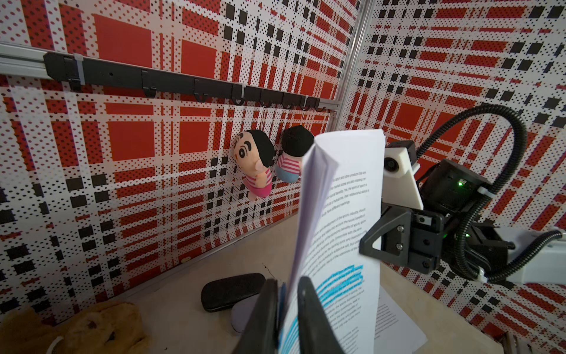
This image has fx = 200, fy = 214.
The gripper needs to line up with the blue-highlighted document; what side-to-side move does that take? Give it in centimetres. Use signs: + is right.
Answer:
5.4
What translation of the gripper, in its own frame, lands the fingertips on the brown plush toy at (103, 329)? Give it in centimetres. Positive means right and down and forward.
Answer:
-29.4, 26.3, 11.7
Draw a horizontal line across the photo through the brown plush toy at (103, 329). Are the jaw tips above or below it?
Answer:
above
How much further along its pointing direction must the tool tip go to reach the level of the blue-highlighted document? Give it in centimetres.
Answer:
8.0
